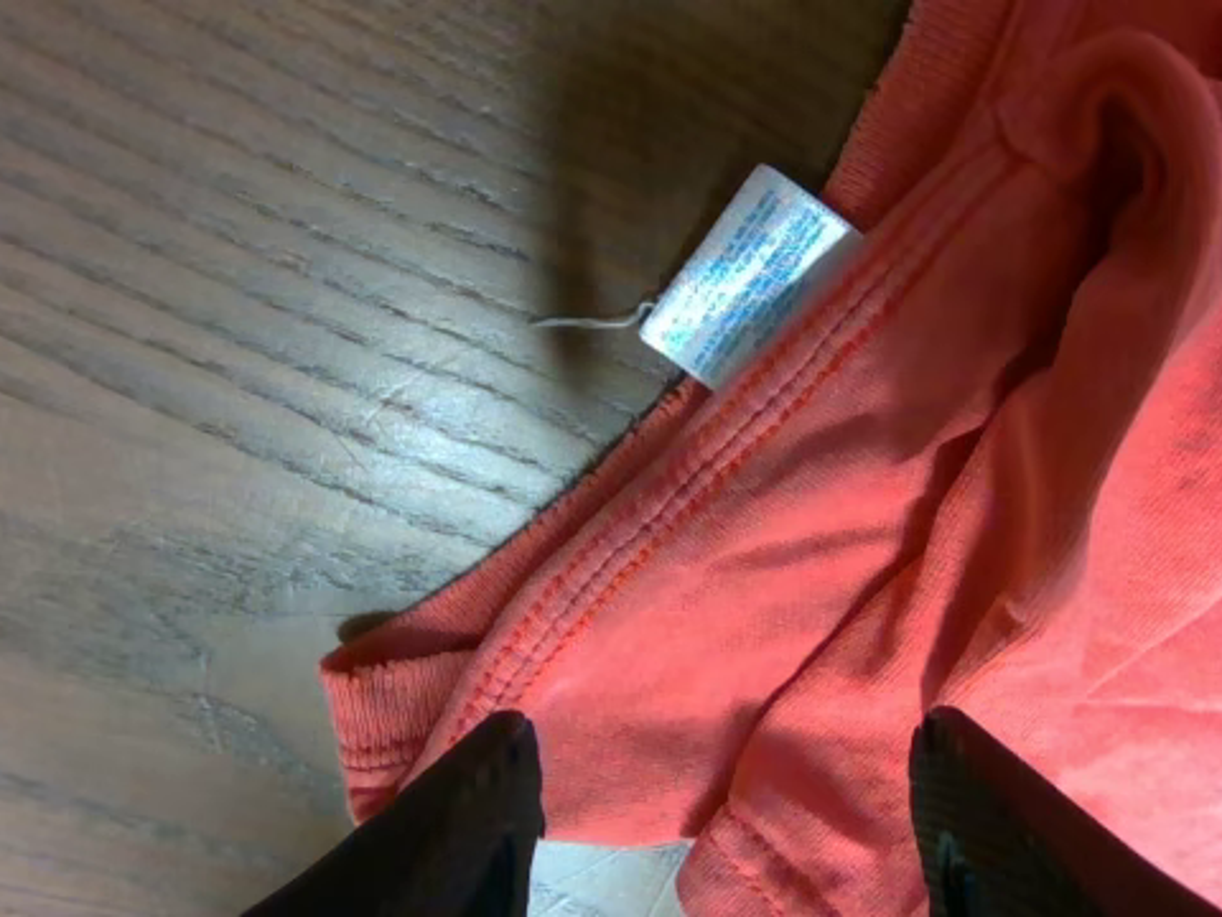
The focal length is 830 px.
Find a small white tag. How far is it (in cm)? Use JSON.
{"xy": [767, 253], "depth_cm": 12.3}
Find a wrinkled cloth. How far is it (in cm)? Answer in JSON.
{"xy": [1095, 495], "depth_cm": 12.3}
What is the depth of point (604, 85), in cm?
11.5
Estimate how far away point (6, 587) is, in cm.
13.2
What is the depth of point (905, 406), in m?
0.132
